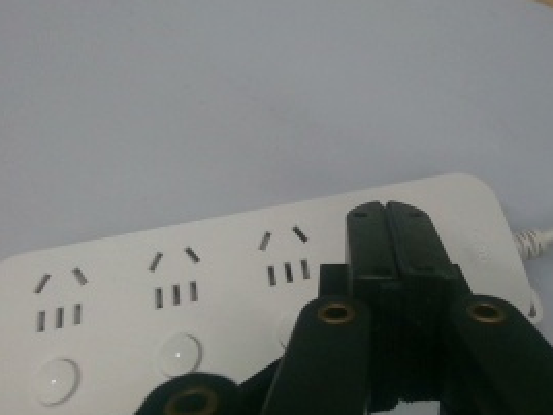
How far does the spot at pixel 54,170 lie from the point of view of this shot? No need to be exact.
=> 0.24 meters.
Give the depth of the spot at pixel 106,292 relative to the camera. No need to be exact.
=> 0.17 meters.
how far past the spot at pixel 166,341 is the spot at pixel 329,79, depth-wise
No need to be exact.
=> 0.08 meters.
Which of these is closer to the viewer: the spot at pixel 50,316 or the spot at pixel 395,71?
=> The spot at pixel 50,316.
Guess how far the spot at pixel 69,230 is from the lens. No need to be exact.
=> 0.22 meters.
